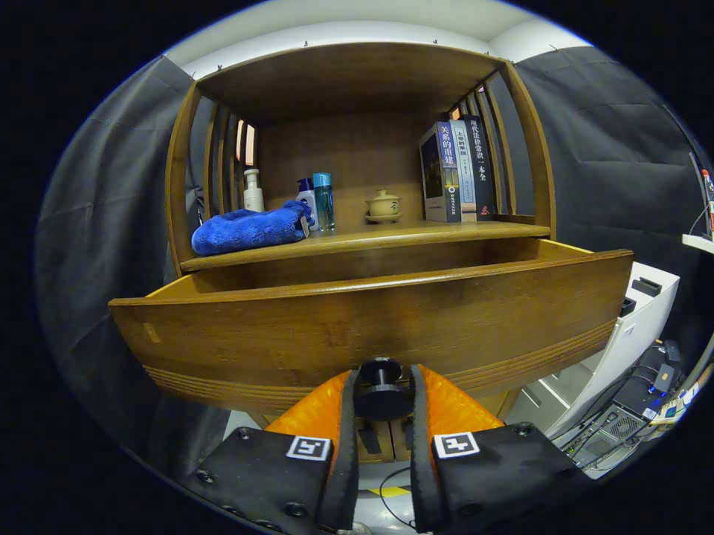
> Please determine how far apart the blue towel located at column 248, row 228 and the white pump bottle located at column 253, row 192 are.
Estimated: 24.7 centimeters.
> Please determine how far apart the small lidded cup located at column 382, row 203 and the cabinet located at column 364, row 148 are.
Estimated: 21.3 centimeters.
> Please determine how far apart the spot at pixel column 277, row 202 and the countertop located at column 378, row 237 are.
Estimated: 45.5 centimeters.
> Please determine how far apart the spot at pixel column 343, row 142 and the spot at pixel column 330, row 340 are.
Estimated: 62.0 centimeters.
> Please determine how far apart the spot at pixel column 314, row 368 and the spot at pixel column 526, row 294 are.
Estimated: 16.8 centimeters.
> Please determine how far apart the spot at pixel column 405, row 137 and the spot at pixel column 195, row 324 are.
Estimated: 67.3 centimeters.
